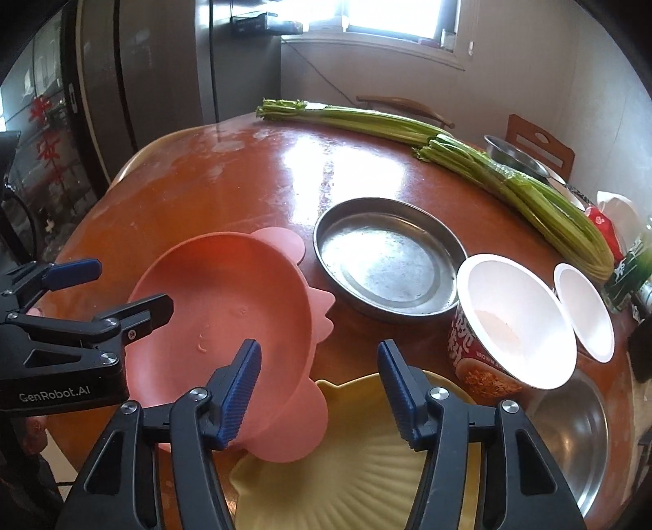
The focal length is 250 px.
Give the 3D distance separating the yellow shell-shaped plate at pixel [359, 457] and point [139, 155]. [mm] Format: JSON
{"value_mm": 710}

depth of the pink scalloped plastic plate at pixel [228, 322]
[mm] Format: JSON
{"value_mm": 163}

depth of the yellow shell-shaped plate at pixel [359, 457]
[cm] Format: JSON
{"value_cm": 11.4}

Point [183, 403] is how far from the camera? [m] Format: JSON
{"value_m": 0.067}

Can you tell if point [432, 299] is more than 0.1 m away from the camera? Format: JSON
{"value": true}

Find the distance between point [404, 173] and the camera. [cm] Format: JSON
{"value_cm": 33.4}

